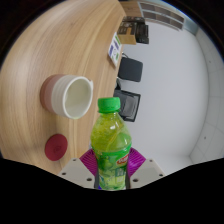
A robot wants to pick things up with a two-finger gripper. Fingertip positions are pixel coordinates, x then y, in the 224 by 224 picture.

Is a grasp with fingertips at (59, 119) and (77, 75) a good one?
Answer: Yes

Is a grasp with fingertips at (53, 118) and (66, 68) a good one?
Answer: Yes

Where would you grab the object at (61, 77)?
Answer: [[63, 120], [75, 72]]

